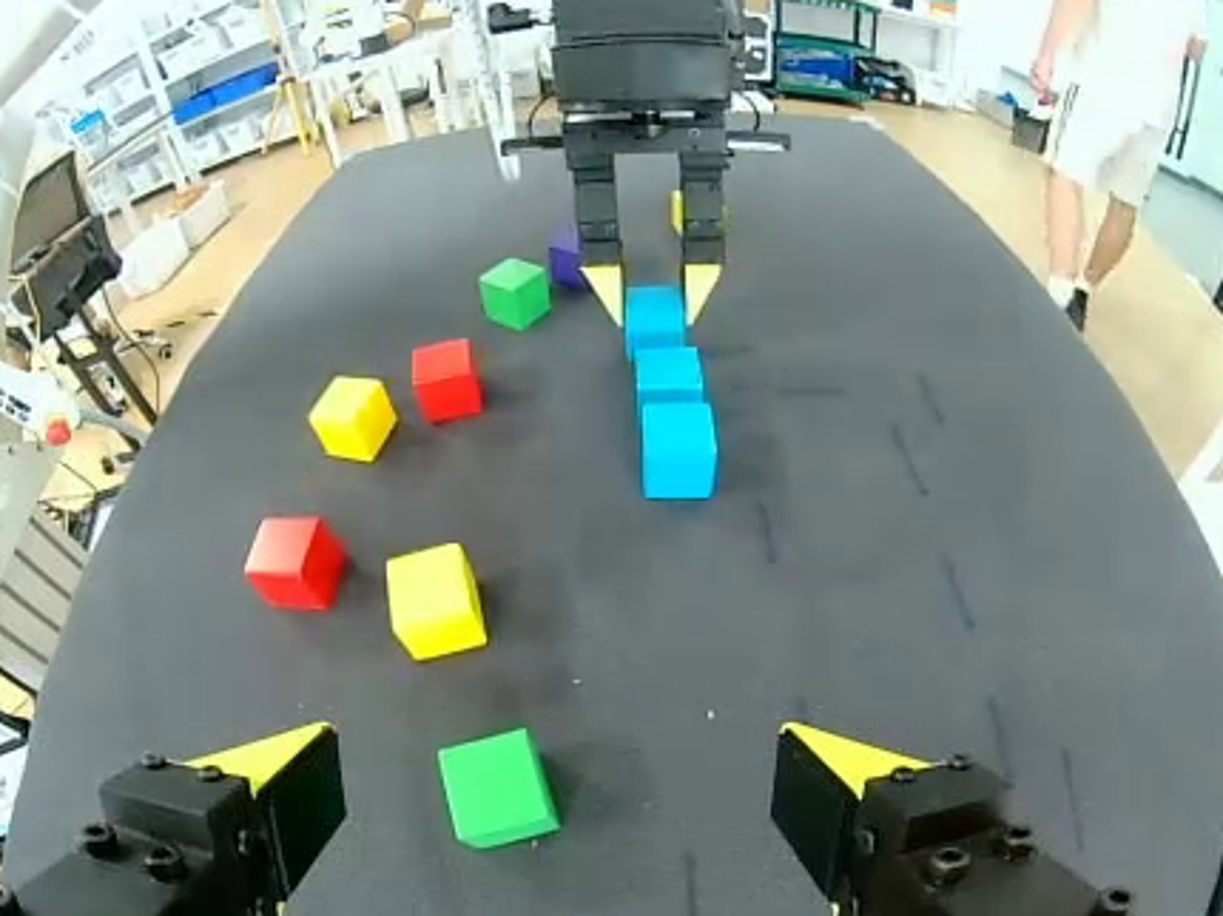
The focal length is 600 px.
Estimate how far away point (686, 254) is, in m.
0.267
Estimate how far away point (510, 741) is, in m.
0.178
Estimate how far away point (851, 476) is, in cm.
26.4
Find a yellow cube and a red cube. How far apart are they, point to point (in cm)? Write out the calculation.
Yellow cube: pixel (436, 615), depth ≈ 20.8 cm
Red cube: pixel (297, 556), depth ≈ 22.8 cm
Offset in the image plane ≈ 6.8 cm
Depth offset = 22.8 - 20.8 = 2.0 cm
Total distance = √(offset in the image plane² + depth offset²) = √(6.8² + 2.0²) = 7.1 cm
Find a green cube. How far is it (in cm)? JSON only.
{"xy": [493, 778], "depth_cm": 17.1}
